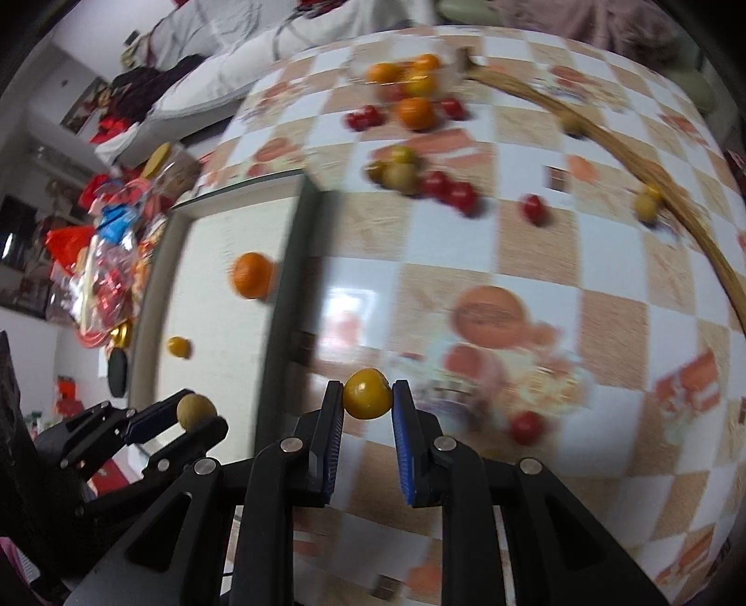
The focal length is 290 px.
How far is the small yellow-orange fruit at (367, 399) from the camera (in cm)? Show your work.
Real span ≈ 2.1 cm
Edges: (363, 369), (370, 419)
Apparent span = √((370 - 363)² + (419 - 369)²) = 50 px
Depth = focal length × real span / apparent span = 290 × 2.1 / 50 = 12.2 cm
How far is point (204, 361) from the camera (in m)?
0.244
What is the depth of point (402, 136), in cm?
23.1
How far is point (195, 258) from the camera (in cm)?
28.4
